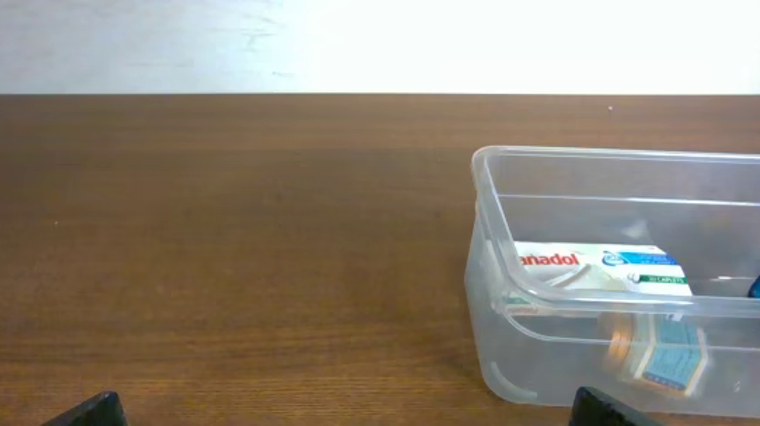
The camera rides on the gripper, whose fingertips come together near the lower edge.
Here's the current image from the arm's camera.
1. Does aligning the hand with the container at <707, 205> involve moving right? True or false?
true
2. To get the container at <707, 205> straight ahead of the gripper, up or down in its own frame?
down
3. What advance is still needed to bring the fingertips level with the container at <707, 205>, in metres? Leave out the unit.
0.22
